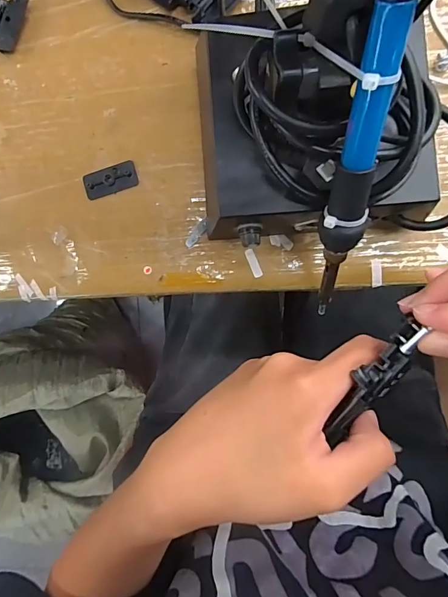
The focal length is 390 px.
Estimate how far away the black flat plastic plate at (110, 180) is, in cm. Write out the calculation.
Edge pixels: (84, 189), (136, 172)
Physical span ≈ 4.1 cm
Span in pixels = sqrt((136 - 84)^2 + (189 - 172)^2) = 55 px
Distance from the camera = focal length * physical span / span in pixels = 390 * 4.1 / 55 = 29.1 cm
